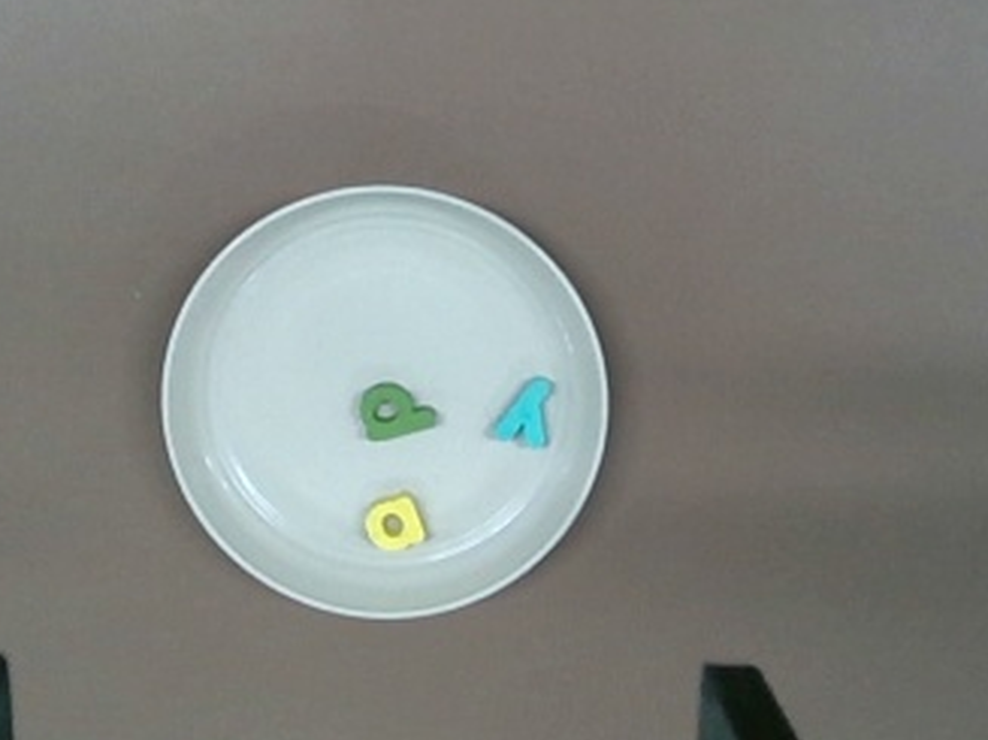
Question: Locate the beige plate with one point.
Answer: (288, 351)

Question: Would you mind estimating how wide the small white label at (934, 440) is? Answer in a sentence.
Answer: I can't answer that: there isn't a small white label in the photo.

